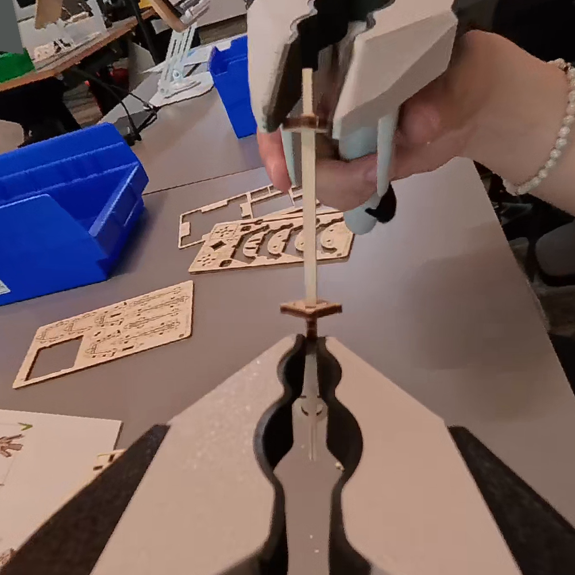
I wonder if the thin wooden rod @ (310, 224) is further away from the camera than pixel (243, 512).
yes
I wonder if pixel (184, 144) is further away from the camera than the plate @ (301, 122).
yes
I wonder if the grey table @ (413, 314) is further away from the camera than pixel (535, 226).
no
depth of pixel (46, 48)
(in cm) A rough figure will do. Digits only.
349
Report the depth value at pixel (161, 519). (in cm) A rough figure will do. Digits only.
7
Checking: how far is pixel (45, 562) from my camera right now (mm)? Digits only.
63
